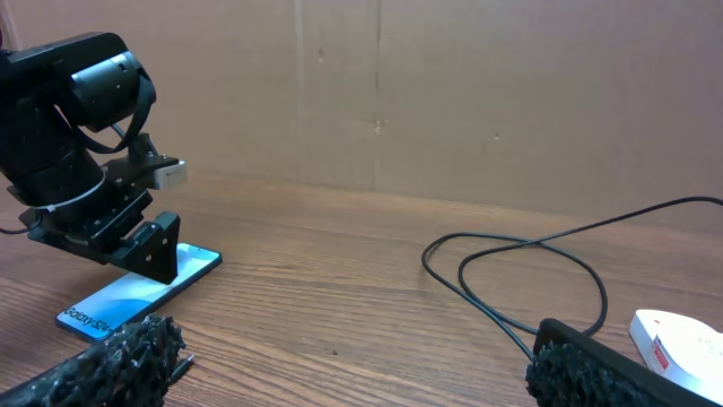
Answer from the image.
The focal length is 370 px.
(1) how far the spot at (x=78, y=110) from the spot at (x=529, y=170)
Report lengths in mm. Roughly is fine. Reply in plain English.
Solution: Straight-line distance, the spot at (x=78, y=110) to the spot at (x=529, y=170): 564 mm.
(2) depth from camera for the spot at (x=411, y=282)
Report lengths in mm. Roughly is fine. Answer in a sentence.
Solution: The range from the camera to the spot at (x=411, y=282) is 420 mm.
(3) Give me the range from the camera to the spot at (x=454, y=89). Report lengths in mm. Roughly is fine. Answer in a sentence.
Solution: Relative to the camera, the spot at (x=454, y=89) sits at a depth of 562 mm.
(4) Find the difference in distance from the camera, the spot at (x=379, y=277) versus the spot at (x=78, y=110). Report lengths in mm. Roughly is fine. Answer in a sentence.
Solution: The depth of the spot at (x=379, y=277) exceeds that of the spot at (x=78, y=110) by 146 mm.
(5) What is the depth separation between the spot at (x=81, y=133) and the spot at (x=210, y=232), the farther of the two? Report lengths in mm. Roughly is fine. Answer in a sentence.
Solution: The depth offset of the spot at (x=210, y=232) relative to the spot at (x=81, y=133) is 221 mm.
(6) Give the depth of the spot at (x=529, y=170) relative to the camera. Report lengths in mm. Roughly is fine. Answer in a sentence.
Solution: The z-distance from the camera to the spot at (x=529, y=170) is 569 mm.
(7) The spot at (x=411, y=282) to the spot at (x=454, y=89), how far? Report lengths in mm. Roughly is fine. Answer in a sentence.
Solution: The spot at (x=454, y=89) lies at a distance from the spot at (x=411, y=282) of about 312 mm.
(8) how far away is the spot at (x=81, y=133) from the spot at (x=210, y=232)
Report lengths in mm. Roughly is fine. Answer in a sentence.
Solution: The direct distance between the spot at (x=210, y=232) and the spot at (x=81, y=133) works out to 244 mm.
